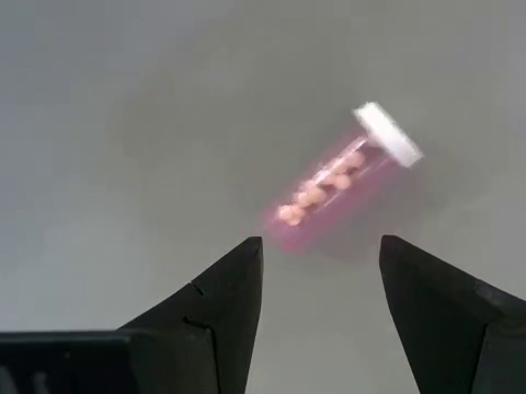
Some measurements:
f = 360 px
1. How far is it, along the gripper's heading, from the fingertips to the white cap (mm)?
Approximately 51 millimetres.
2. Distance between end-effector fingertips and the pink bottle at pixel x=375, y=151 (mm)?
Approximately 59 millimetres.
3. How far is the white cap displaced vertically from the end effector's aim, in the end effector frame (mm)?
Up: 30 millimetres.
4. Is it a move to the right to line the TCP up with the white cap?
Yes.
